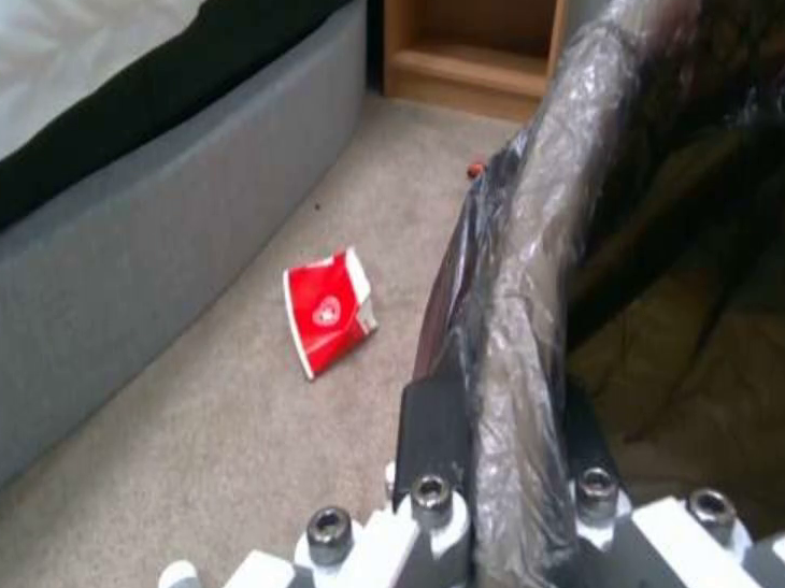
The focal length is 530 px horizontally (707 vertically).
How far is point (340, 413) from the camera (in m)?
0.585
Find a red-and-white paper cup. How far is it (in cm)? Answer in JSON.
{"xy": [330, 289], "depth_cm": 68.8}
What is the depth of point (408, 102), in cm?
119.0
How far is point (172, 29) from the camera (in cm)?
51.9
